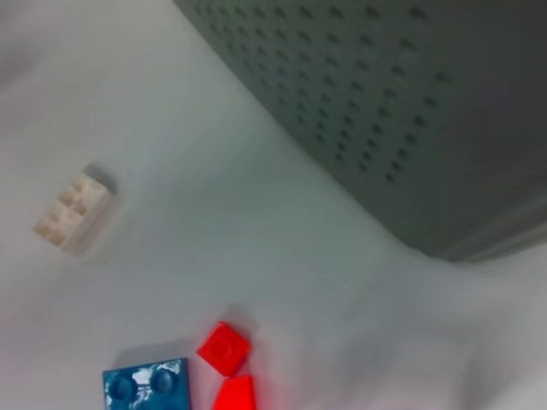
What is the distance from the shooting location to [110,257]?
220 mm

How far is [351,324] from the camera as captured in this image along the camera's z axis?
209 millimetres

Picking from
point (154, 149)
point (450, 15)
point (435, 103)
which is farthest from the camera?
point (154, 149)

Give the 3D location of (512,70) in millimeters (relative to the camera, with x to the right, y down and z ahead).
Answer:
(37, -22, 83)

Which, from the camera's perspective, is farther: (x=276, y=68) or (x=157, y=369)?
(x=157, y=369)

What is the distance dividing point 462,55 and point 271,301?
14.3 cm

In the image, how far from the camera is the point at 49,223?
22.0cm

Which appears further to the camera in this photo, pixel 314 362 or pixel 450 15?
pixel 314 362

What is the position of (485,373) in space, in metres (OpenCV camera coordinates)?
(0.080, 0.064, 0.202)

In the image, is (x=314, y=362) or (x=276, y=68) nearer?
(x=276, y=68)

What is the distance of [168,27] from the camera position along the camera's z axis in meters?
0.249

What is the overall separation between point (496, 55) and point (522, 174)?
2.8cm

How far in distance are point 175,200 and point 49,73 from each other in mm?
89

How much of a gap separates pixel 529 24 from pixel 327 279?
0.499ft

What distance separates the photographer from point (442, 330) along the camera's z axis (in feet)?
0.679

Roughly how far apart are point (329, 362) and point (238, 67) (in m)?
0.123

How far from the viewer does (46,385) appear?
8.12 inches

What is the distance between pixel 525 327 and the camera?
206mm

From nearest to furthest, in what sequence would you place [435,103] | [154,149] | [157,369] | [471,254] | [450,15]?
1. [450,15]
2. [435,103]
3. [471,254]
4. [157,369]
5. [154,149]

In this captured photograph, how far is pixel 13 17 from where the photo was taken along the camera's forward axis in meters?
0.254

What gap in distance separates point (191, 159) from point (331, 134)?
0.082 m

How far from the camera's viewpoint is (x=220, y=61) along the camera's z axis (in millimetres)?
243

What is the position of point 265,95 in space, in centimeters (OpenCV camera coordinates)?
(-0.5, -4.4, 20.5)
